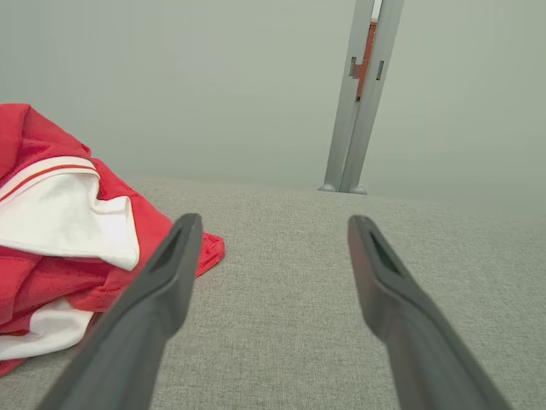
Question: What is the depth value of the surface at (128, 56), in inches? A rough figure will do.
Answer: about 26 inches

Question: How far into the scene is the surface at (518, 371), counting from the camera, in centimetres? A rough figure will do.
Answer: about 25 centimetres

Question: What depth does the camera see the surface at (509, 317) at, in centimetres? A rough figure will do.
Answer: about 29 centimetres

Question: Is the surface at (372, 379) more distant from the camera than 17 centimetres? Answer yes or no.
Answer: yes

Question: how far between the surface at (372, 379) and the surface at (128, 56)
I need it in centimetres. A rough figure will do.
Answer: about 67 centimetres

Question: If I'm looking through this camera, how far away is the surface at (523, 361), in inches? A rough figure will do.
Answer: about 10 inches

